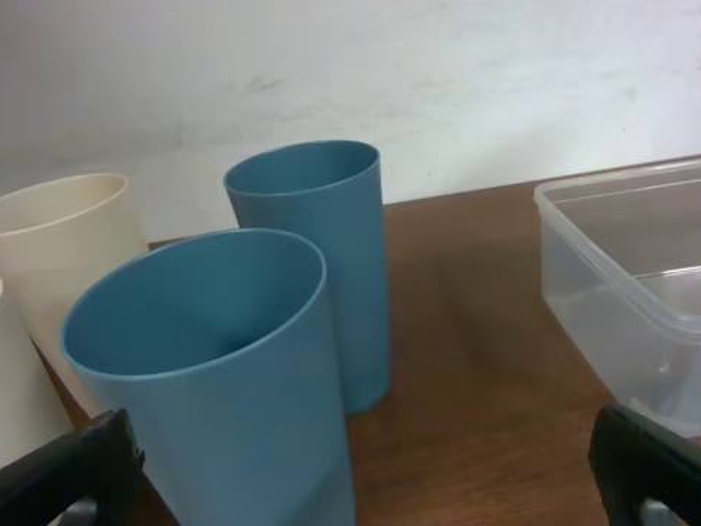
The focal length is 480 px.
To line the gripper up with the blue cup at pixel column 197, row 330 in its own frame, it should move 8 centimeters left and 6 centimeters down.
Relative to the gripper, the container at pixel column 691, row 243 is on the right.
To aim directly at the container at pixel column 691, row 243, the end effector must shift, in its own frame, down.
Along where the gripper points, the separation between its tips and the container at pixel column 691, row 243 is 30 centimeters.
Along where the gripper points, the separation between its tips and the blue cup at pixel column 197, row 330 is 12 centimeters.
